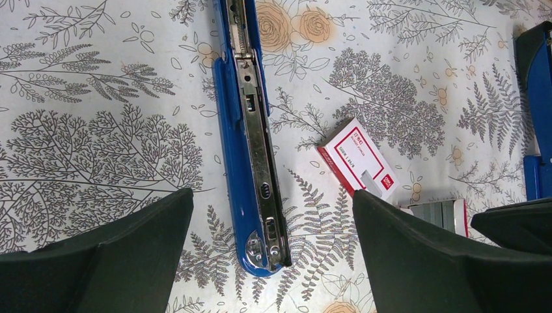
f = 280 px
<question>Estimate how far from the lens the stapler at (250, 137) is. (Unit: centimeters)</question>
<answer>Approximately 17.3 centimeters</answer>
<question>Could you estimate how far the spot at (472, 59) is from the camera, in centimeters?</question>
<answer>Approximately 28.3 centimeters</answer>
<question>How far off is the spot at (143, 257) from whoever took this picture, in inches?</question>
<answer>Approximately 3.8 inches</answer>
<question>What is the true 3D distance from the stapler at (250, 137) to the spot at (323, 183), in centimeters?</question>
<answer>Approximately 7.6 centimeters</answer>
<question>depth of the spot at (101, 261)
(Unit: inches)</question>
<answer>Approximately 2.9 inches</answer>
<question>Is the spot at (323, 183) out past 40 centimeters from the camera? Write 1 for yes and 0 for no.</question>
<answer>0</answer>
